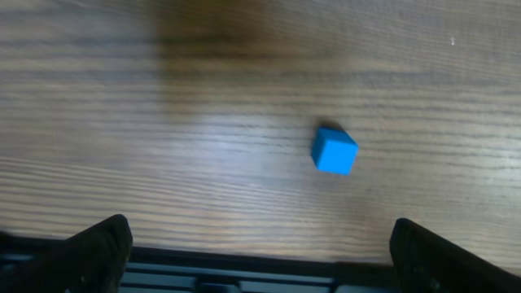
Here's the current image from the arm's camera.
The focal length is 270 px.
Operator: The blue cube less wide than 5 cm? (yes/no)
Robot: Yes
